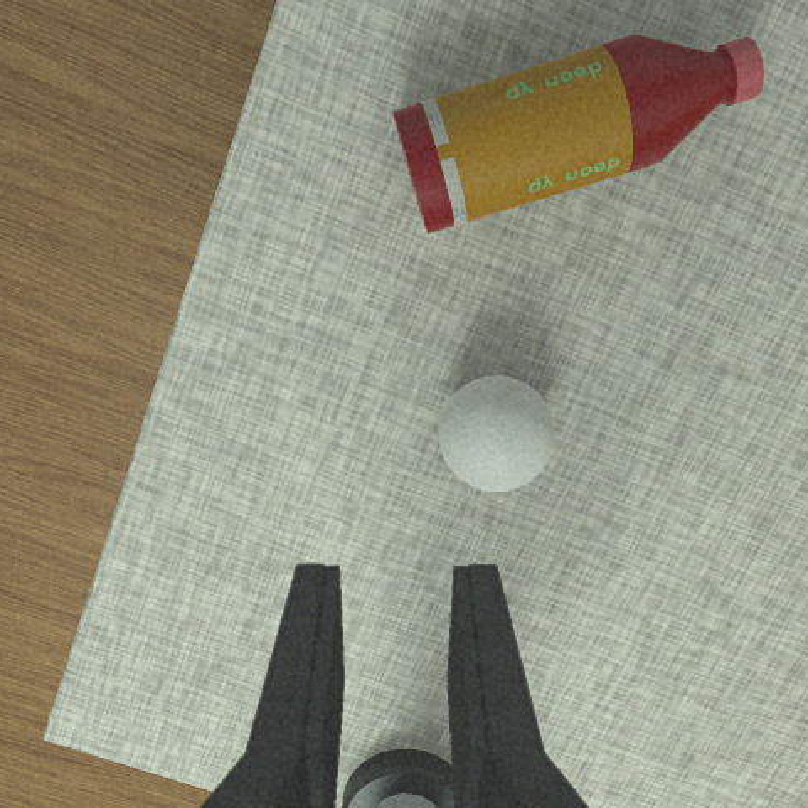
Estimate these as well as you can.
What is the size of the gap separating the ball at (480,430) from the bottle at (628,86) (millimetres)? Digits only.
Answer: 86
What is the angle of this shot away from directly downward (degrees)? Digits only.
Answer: 16
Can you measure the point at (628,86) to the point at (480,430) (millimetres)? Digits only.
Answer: 183
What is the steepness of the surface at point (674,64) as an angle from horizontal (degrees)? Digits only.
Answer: 38
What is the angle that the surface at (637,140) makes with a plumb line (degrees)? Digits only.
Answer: 57
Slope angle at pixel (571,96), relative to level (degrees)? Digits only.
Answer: 21
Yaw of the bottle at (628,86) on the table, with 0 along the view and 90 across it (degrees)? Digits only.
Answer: 74
